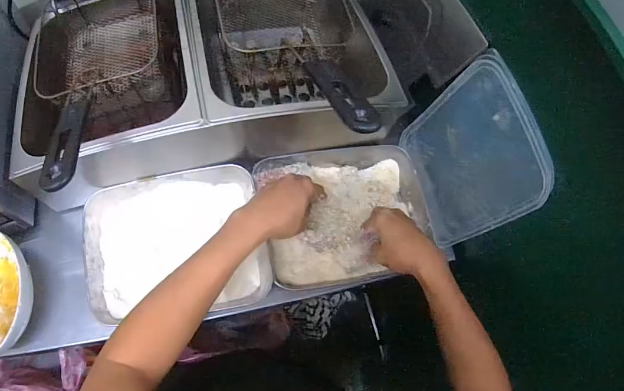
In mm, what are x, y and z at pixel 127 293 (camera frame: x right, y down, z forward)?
(-251, 129, 436)

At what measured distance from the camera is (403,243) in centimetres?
40.2

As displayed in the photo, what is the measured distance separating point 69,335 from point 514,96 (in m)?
0.70

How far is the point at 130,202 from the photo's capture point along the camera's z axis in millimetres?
479

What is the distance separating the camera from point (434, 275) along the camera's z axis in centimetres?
37.5

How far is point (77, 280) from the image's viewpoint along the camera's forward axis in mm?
455

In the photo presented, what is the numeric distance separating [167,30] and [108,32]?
4.05 inches

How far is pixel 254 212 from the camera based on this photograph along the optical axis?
0.38 metres

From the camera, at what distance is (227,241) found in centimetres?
35.6

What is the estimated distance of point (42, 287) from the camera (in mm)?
424

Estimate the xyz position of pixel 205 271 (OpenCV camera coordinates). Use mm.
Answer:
(-103, 72, 334)

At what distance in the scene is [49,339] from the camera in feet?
1.32

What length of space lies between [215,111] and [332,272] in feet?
0.87

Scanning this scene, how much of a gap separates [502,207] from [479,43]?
221mm

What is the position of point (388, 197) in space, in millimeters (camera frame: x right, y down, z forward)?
(122, 0, 570)

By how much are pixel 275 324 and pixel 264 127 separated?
14.57 inches

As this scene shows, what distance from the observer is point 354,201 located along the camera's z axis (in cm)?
54.8

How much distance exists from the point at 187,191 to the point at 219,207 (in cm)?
5.1
